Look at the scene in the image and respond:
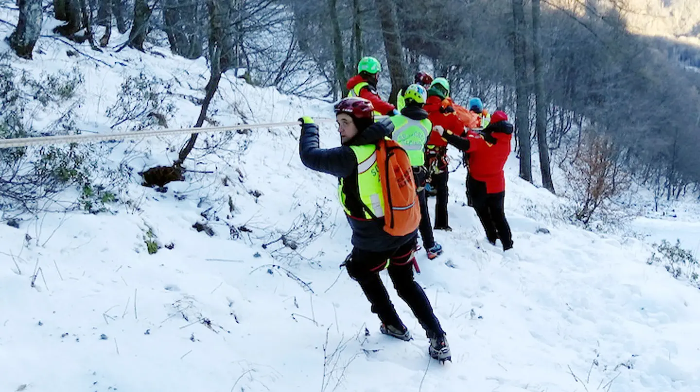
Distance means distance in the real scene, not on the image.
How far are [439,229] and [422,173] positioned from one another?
1.52m

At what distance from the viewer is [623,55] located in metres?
16.8

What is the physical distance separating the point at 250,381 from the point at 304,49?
1657cm

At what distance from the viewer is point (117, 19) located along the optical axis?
42.3 feet

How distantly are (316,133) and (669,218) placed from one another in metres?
38.1

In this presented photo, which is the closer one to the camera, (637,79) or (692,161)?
(637,79)

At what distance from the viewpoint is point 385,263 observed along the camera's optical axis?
387cm

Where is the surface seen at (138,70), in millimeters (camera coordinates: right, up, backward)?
(-3381, 2011, -8352)

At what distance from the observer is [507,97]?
34406 millimetres

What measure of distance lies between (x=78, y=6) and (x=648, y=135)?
50.4 metres

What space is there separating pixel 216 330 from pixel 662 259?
681cm

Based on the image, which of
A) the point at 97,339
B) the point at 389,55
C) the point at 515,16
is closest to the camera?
the point at 97,339

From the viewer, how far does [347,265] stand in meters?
3.94

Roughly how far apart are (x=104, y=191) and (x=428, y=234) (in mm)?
3504

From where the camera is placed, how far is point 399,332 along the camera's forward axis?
4188mm

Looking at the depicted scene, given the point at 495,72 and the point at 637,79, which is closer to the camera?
the point at 495,72

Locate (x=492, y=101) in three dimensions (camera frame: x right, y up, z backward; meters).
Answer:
(9.33, 6.19, -34.31)

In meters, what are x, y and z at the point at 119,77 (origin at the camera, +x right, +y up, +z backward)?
(-3.38, 1.74, -7.68)

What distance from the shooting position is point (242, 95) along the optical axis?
30.4ft

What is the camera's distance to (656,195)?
1895 inches

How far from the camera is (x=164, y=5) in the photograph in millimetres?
12039

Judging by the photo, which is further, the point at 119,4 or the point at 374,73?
the point at 119,4

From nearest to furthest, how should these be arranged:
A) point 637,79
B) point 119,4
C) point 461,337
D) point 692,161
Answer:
point 461,337, point 119,4, point 637,79, point 692,161
